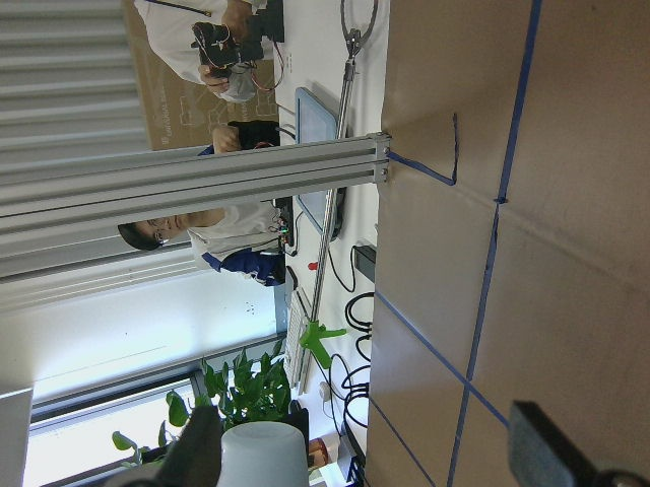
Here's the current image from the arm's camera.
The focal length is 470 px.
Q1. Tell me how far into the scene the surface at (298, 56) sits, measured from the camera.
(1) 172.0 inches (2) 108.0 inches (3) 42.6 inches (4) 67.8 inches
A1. (3)

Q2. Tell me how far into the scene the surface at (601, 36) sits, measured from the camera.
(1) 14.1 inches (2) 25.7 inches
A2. (1)

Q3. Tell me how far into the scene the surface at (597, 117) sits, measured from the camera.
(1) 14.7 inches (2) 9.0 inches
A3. (1)

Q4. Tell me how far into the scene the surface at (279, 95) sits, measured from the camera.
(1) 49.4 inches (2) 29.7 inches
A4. (1)

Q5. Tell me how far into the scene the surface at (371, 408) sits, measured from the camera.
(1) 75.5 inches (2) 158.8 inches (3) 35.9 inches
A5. (3)

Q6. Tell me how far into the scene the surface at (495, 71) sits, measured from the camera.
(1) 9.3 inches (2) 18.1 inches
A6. (2)

